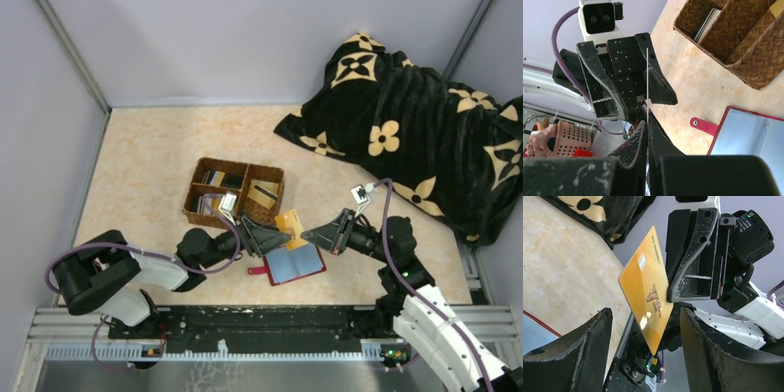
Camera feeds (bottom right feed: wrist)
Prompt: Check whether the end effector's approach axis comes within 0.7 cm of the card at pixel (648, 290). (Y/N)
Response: N

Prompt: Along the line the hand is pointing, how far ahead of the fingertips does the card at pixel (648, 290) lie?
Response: Roughly 0.006 m.

